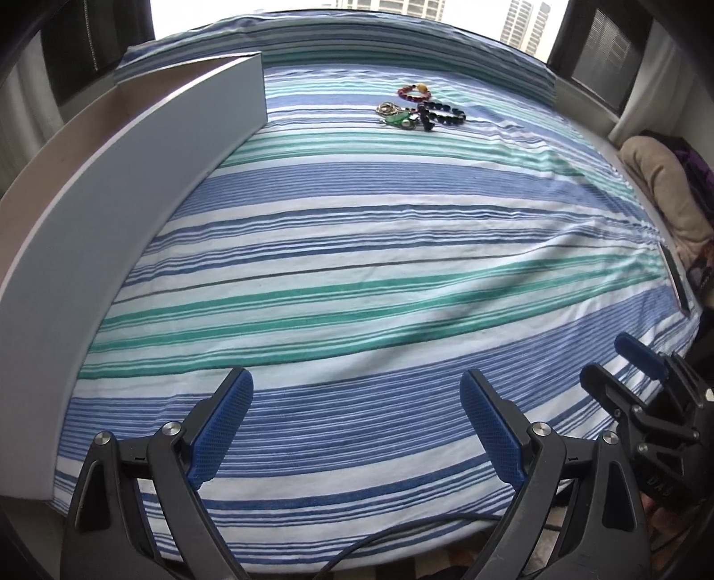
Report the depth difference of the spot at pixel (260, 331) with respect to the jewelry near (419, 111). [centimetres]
-16.2
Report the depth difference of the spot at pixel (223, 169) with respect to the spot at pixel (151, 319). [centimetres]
7.9
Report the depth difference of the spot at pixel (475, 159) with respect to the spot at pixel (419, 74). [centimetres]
-15.8
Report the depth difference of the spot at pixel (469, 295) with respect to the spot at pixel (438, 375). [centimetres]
2.5
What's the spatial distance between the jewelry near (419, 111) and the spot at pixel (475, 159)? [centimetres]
12.4
